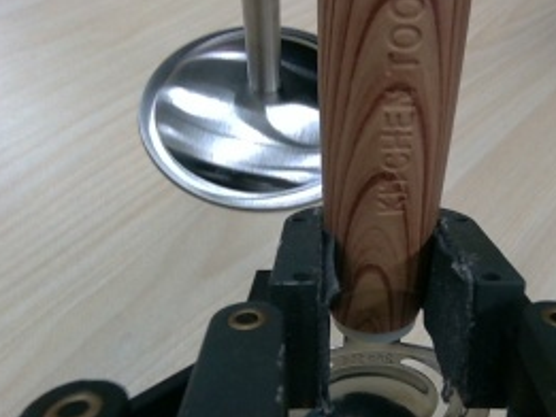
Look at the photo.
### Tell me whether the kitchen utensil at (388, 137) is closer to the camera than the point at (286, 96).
Yep.

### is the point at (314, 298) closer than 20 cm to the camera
Yep.

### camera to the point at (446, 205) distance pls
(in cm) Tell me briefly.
Its depth is about 25.0 cm.

